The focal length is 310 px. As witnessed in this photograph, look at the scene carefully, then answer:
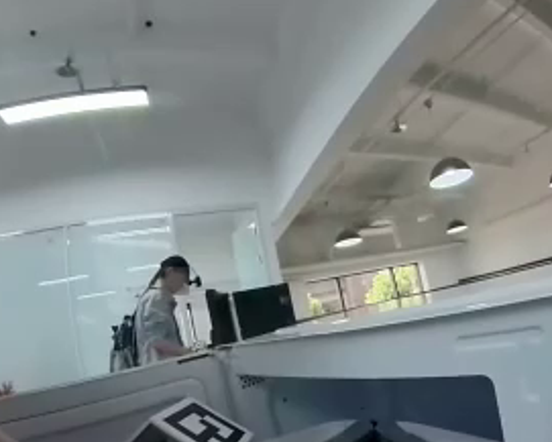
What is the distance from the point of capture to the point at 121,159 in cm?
348.8

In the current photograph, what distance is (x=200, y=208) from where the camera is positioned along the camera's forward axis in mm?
3535

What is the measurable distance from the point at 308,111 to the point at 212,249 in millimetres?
1871

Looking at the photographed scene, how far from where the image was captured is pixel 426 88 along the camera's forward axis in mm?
3278

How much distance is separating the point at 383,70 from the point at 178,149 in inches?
104.98

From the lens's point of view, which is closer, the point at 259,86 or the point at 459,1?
the point at 459,1

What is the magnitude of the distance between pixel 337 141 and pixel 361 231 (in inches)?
125.87

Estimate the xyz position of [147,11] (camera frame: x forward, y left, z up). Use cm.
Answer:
(253.0, 119.3, 178.9)

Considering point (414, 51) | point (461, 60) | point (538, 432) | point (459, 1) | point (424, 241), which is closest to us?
point (538, 432)

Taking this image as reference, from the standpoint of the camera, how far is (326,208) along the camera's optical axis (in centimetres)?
522.0

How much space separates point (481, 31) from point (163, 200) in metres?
3.865

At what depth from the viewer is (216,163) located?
3698 millimetres

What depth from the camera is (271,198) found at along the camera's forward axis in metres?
3.713

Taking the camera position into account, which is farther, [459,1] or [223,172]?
[223,172]

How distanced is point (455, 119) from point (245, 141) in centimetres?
282.2

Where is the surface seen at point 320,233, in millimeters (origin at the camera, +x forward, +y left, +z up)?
(5146, -732, -199)

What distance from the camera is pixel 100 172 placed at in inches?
134.63

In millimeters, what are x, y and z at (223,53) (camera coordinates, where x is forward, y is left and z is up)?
(3090, 594, 1667)

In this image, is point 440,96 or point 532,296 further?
point 440,96

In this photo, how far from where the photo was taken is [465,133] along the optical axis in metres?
4.062

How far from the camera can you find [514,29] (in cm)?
251.8

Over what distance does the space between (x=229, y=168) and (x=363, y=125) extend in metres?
2.020

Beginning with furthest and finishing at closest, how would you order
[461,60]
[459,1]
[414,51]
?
[461,60], [414,51], [459,1]
